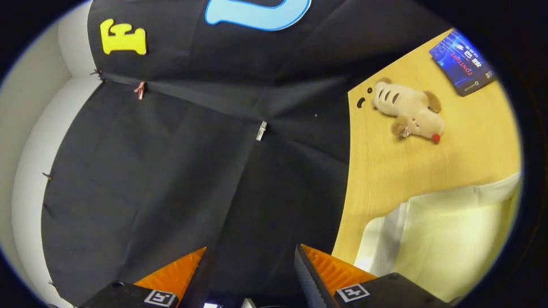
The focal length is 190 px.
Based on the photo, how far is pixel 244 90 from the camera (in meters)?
0.910

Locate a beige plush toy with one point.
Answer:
(411, 112)

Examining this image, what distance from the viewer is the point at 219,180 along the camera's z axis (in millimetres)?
800

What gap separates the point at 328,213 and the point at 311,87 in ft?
2.334

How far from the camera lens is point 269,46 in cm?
61.9

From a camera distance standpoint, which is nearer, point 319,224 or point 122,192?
point 122,192

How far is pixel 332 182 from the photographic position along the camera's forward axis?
949mm

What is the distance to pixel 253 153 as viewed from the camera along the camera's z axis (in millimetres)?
905

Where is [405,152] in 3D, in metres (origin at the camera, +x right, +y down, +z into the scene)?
(0.319, -0.014, 0.367)

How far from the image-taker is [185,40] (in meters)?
0.598

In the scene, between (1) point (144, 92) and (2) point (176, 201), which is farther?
(1) point (144, 92)

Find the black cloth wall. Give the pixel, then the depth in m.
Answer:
(181,177), 0.747 m

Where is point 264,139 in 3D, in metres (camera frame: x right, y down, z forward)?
(-0.046, -0.084, 0.947)

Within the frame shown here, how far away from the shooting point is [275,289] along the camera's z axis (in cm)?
65.7

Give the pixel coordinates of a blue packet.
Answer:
(462, 63)

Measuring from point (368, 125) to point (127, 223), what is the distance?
1.041m

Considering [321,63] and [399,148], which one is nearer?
[399,148]

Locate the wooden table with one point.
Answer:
[396, 166]

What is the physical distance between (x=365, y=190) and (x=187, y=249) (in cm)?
72.5

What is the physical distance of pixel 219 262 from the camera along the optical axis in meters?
0.651

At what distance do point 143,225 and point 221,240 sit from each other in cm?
36.1
